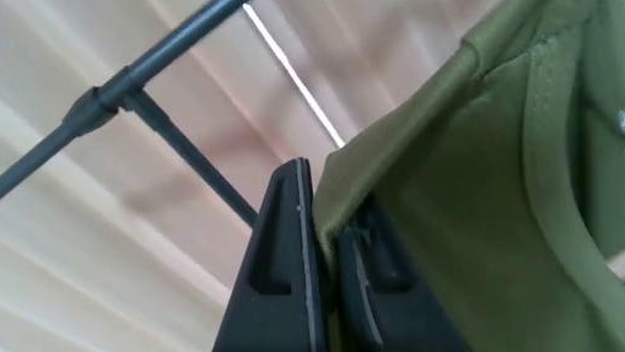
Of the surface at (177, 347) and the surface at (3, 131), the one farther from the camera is the surface at (177, 347).
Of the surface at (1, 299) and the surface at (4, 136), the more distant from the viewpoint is the surface at (1, 299).
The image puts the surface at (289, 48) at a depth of 61.6 cm.
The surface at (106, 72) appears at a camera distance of 61.5 cm.
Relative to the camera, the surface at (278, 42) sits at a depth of 61.0 cm.
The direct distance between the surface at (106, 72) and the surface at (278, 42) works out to 27.6 cm.
